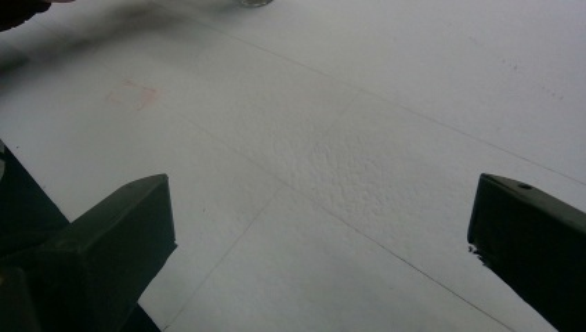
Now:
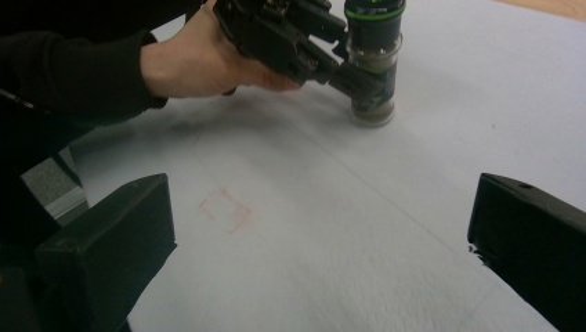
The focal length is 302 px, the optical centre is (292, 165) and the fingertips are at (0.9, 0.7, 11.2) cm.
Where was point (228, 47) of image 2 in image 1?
out of view
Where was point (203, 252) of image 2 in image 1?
[116, 130]
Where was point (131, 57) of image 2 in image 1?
out of view
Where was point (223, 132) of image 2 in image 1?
[122, 37]
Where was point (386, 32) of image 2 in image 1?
out of view
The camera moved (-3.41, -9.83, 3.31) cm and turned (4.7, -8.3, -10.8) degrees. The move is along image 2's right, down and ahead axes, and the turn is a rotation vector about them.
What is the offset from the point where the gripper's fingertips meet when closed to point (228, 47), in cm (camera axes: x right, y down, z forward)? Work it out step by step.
In image 1: out of view, so can't triangulate
Depth ≈ 23.2 cm
Right of the camera = (x − centre x) × depth / focal length = (228 − 292) × 23.2 / 302 = -4.9 cm
Down from the camera = (y − centre y) × depth / focal length = (47 − 165) × 23.2 / 302 = -9.1 cm
Offset = (right, down, depth) − fingertips = (-4.9, -9.1, 23.2) − (0.9, 0.7, 11.2) = (-5.8, -9.8, 12.0) cm
Between the fingers? no
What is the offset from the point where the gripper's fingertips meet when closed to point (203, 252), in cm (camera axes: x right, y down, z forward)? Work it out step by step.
In image 1: (116, 130)
Lens distortion: small
Without the rotation = (116, 130) rotated by (-4.7, 8.3, 10.8) degrees = (178, 130)
Parallax in y = 130 − 252 = -122 px
Pixels from centre = 130 − 165 = -35 px
Depth = (focal length × move down − pixels from centre × move ahead) / parallax = (302 × (-9.83) − (-35) × 3.31) / (-122) = (-2968.66 − (-115.85)) / (-122) = -2852.81 / (-122) = 23.4 cm
Right of the camera = (x − centre x) × depth / focal length = (203 − 292) × 23.4 / 302 = -6.9 cm
Down from the camera = (y − centre y) × depth / focal length = (252 − 165) × 23.4 / 302 = 6.7 cm
Offset = (right, down, depth) − fingertips = (-6.9, 6.7, 23.4) − (0.9, 0.7, 11.2) = (-7.8, 6.0, 12.2) cm
Between the fingers? no
